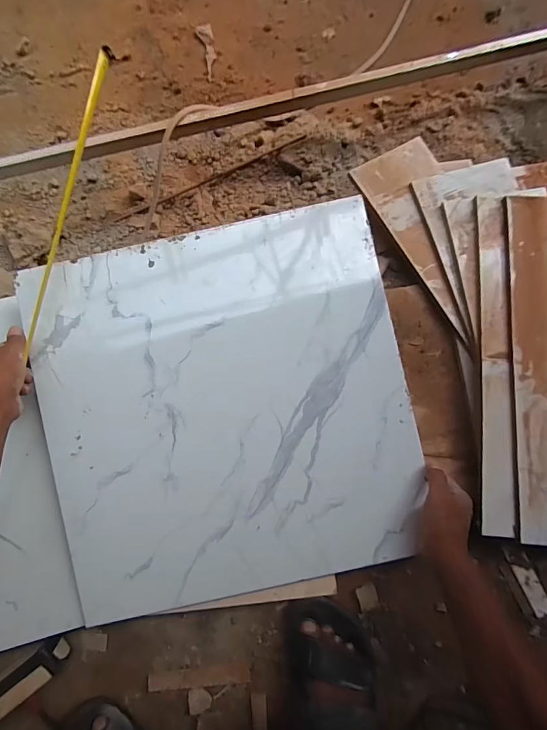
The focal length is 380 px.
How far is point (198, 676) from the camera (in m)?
0.53
